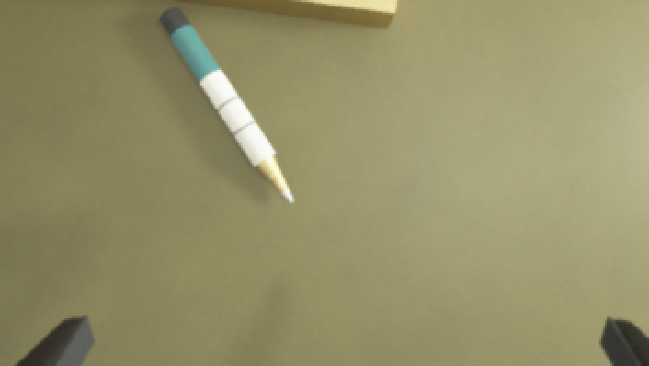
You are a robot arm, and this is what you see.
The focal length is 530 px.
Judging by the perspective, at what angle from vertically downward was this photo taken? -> approx. 2 degrees
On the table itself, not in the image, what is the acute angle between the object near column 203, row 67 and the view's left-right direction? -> approx. 57 degrees
